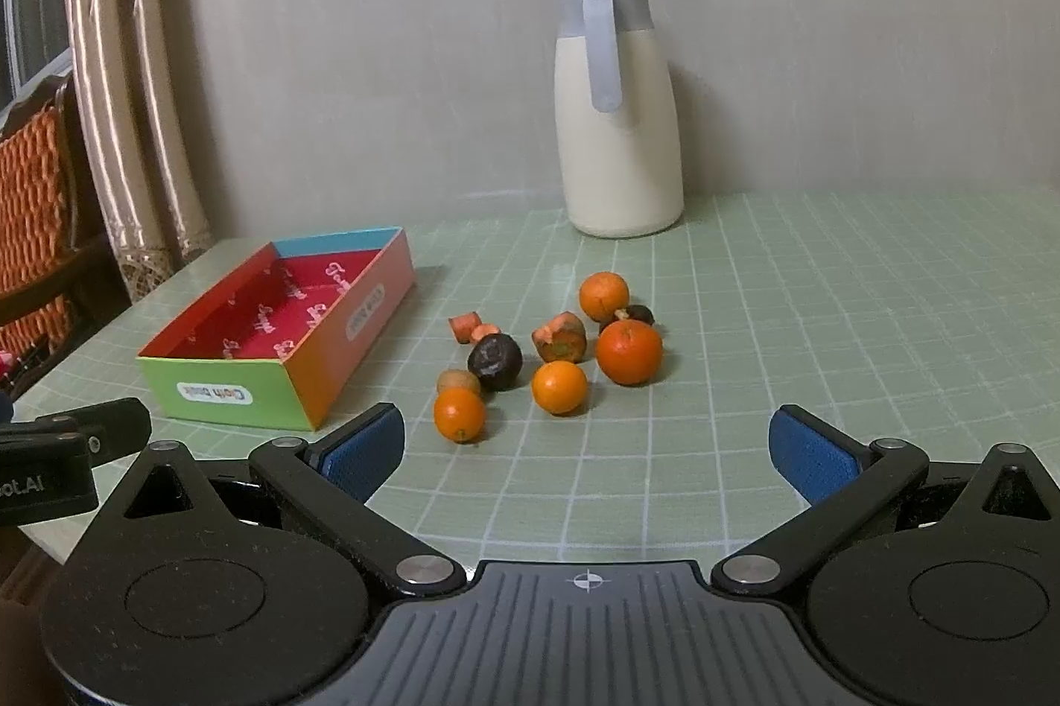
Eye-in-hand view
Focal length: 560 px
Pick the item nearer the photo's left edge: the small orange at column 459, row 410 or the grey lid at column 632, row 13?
The small orange
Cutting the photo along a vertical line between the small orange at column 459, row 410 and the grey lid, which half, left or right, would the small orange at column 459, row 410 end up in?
Left
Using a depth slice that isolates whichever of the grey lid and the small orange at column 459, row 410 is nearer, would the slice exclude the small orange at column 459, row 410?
No
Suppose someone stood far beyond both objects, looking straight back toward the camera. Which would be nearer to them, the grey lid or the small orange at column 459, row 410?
The grey lid
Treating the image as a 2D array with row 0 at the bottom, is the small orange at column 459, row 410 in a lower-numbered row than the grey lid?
Yes
